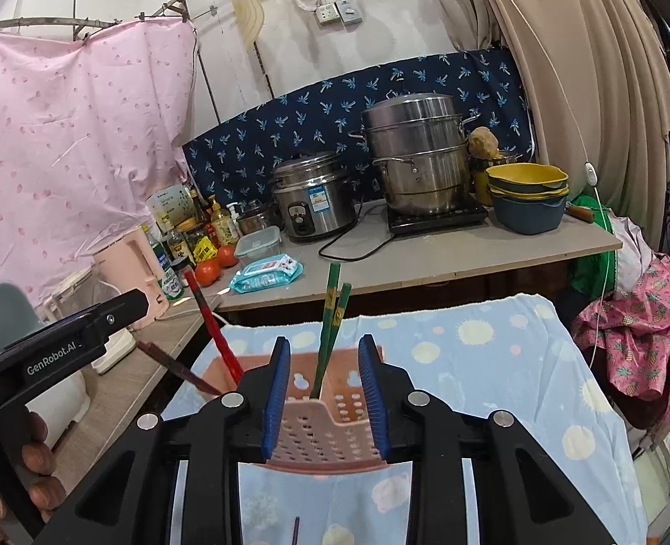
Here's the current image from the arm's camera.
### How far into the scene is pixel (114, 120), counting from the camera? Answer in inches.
28.2

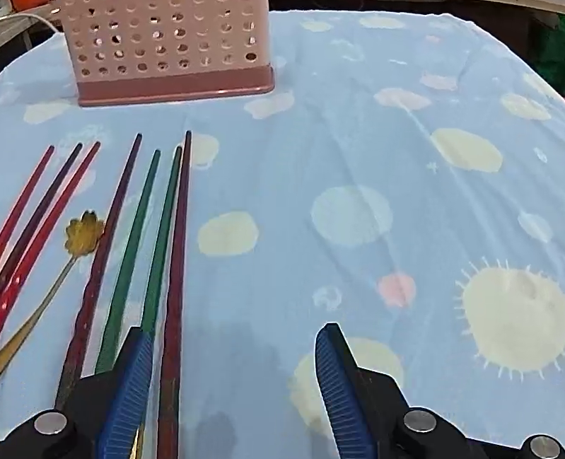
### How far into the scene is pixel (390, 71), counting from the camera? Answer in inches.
15.6

